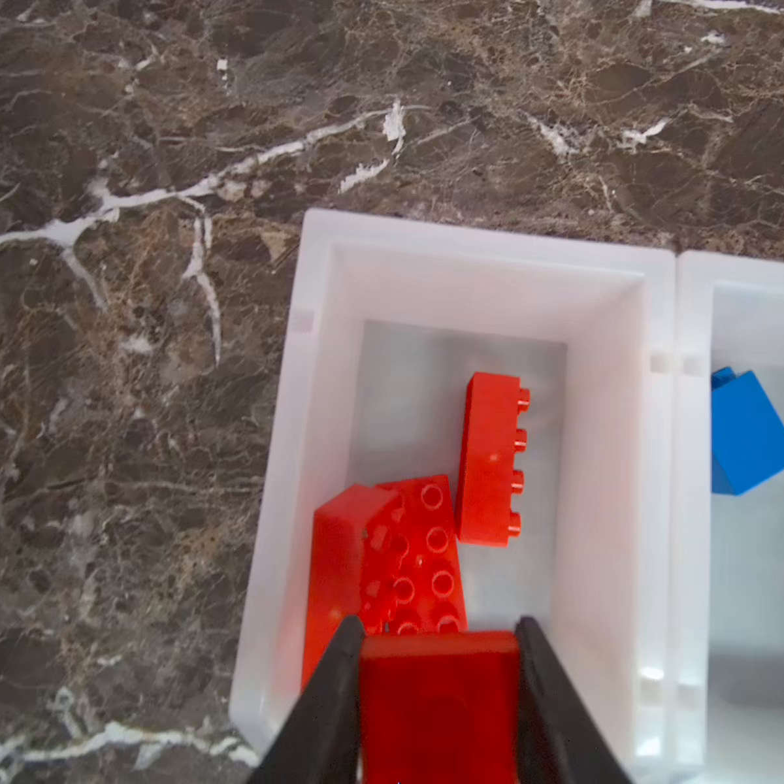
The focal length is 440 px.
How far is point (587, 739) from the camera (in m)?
0.063
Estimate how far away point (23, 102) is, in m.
0.230
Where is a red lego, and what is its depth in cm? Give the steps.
Pixel: (490, 480)
Endpoints: (461, 457), (513, 461)
Size in the image = √((513 - 461)² + (461 - 457)²) = 52 px
True size ≈ 2.1 cm
Depth = focal length · true size / size in the image = 440 · 2.1 / 52 = 17.8 cm
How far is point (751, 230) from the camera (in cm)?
22.9
